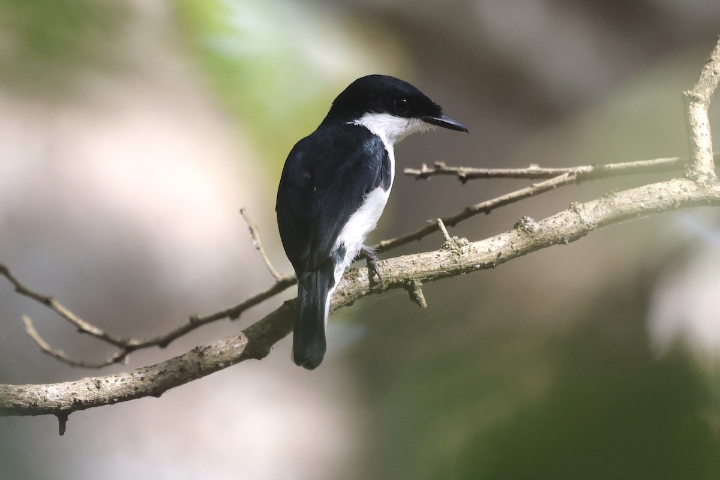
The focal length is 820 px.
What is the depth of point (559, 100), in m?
0.337
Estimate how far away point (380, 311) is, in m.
0.328
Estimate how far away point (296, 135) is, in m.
0.348
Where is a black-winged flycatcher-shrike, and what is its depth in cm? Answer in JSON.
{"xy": [344, 191], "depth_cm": 32.2}
